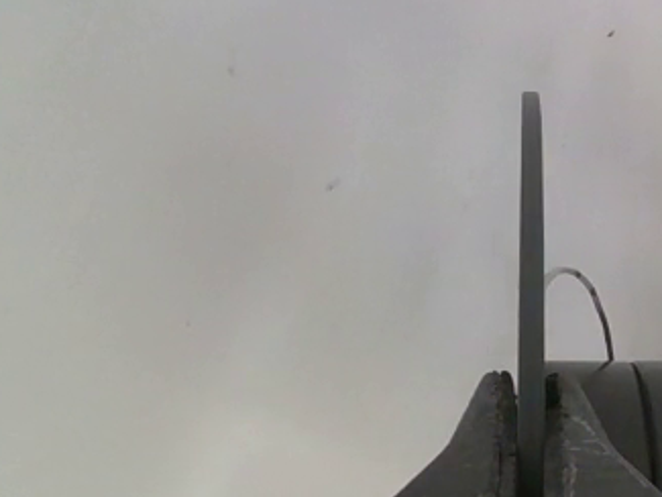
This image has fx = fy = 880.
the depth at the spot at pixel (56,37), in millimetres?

438

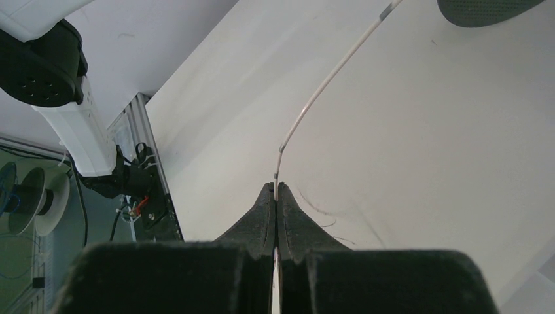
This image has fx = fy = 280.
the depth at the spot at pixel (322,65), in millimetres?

479

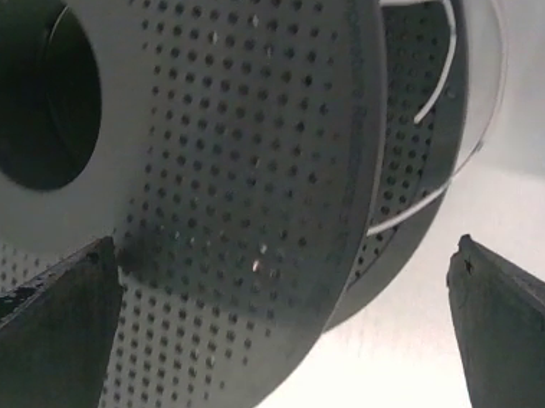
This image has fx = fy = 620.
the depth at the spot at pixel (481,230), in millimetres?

176

